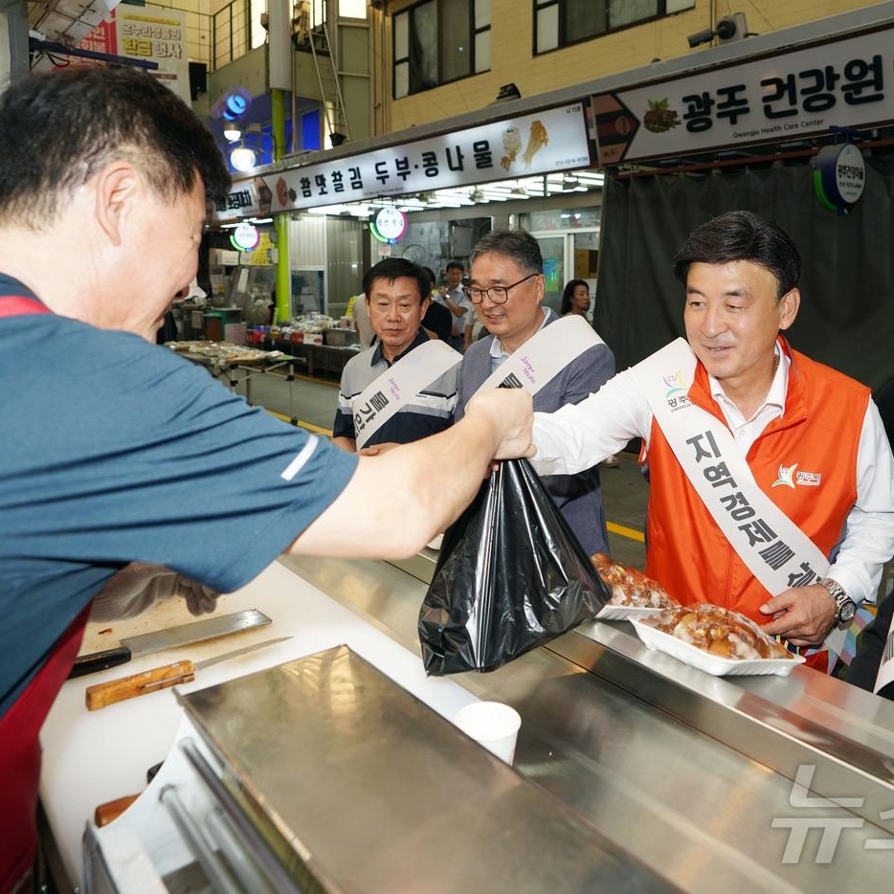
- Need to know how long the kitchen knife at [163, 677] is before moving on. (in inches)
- 11 inches.
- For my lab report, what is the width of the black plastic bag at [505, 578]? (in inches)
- 10 inches.
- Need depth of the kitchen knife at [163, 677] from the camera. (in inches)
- 49 inches.
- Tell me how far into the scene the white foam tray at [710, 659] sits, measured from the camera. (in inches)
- 45 inches.
